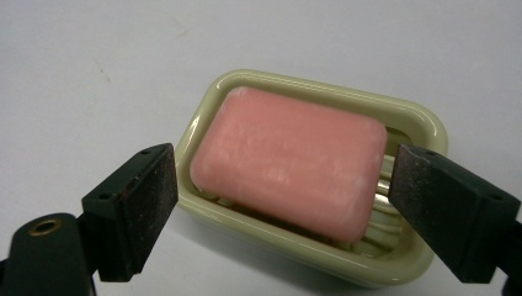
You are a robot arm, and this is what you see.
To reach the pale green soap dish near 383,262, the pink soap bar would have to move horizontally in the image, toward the right.
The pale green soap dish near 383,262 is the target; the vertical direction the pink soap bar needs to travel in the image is down.
